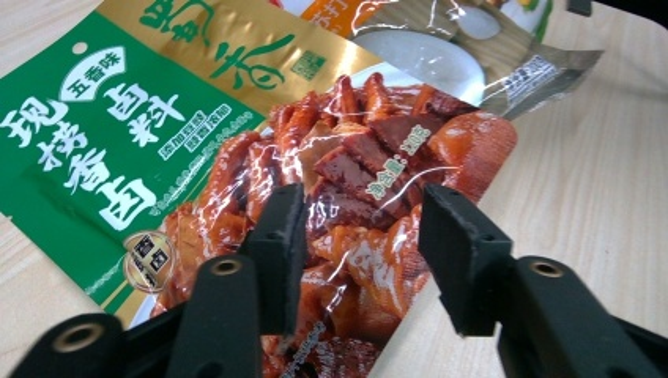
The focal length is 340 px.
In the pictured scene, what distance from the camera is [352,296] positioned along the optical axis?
12.9 centimetres

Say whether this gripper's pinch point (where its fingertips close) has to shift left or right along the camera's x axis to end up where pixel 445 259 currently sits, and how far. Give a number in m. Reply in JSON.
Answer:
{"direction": "right", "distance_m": 0.018}

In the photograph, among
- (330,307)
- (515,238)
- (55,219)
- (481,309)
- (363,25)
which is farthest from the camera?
(363,25)

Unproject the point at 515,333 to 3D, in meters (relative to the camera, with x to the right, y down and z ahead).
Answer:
(0.036, 0.028, 0.066)

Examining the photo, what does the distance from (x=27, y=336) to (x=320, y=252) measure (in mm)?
112

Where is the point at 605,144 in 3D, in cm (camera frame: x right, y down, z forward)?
(17.3, -2.9, 21.6)

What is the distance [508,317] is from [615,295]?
0.432ft

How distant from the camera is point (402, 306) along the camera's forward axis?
12.9 cm

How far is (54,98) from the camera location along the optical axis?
0.572 feet

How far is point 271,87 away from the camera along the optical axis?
0.166 metres

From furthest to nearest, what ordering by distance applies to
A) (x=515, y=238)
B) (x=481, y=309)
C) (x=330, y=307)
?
1. (x=515, y=238)
2. (x=330, y=307)
3. (x=481, y=309)

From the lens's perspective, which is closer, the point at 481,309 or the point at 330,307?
the point at 481,309

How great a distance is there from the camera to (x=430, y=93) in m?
0.158

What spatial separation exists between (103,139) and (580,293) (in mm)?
189

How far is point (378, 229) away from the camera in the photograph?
136 mm

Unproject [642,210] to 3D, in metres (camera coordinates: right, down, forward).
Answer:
(0.171, 0.012, 0.188)

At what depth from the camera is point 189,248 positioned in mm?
135

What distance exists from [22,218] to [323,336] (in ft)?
0.464

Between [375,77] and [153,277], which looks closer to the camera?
[153,277]

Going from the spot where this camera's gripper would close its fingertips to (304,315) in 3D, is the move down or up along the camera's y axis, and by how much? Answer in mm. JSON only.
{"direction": "down", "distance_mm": 39}

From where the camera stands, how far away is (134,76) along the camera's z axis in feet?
0.582

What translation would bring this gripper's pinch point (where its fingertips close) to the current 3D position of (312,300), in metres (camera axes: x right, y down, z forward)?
(-0.018, 0.034, 0.014)

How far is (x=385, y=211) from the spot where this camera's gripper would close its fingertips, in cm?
2.6

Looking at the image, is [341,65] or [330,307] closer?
[330,307]

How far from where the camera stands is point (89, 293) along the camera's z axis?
0.132m

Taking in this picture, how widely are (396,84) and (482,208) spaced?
0.257 feet

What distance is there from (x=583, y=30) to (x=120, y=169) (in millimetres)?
365
